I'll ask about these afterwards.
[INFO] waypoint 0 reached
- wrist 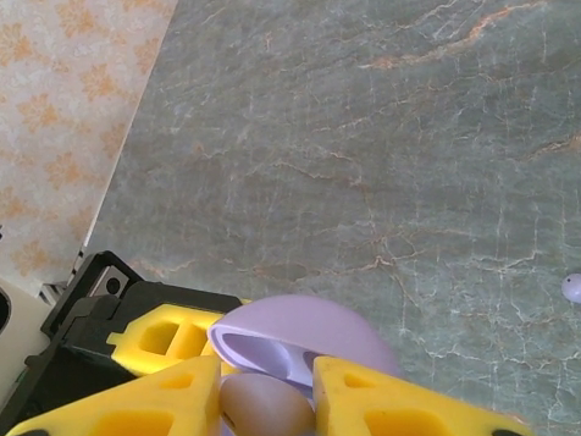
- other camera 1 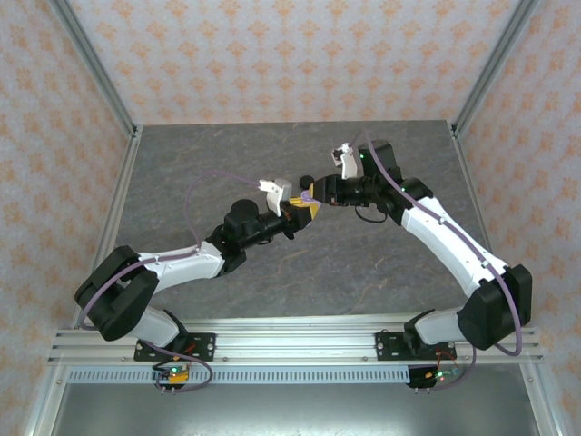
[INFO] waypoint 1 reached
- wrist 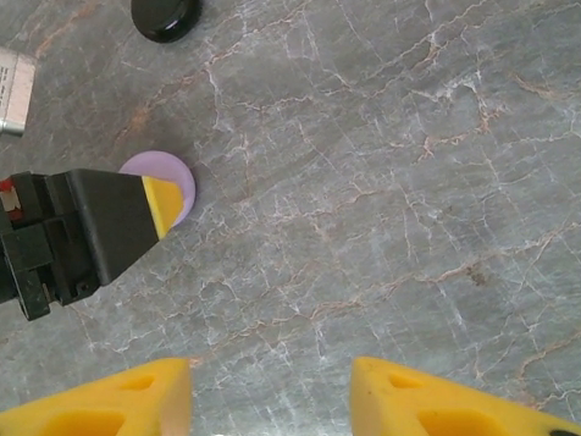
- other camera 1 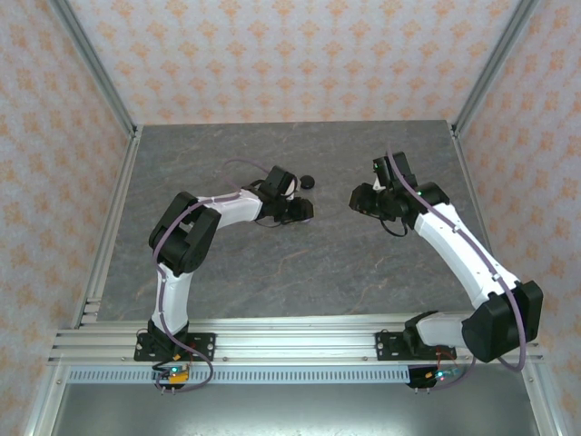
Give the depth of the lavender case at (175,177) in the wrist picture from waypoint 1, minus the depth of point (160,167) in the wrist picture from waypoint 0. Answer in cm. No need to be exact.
-29 centimetres.
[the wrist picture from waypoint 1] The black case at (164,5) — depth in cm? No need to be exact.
30 centimetres.
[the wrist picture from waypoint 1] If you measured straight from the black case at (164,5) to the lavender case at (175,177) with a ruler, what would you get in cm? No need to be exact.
11 centimetres.
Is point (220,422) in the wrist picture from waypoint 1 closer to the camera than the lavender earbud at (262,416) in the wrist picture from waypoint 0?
No.
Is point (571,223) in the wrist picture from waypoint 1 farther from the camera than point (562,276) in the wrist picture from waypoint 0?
No.
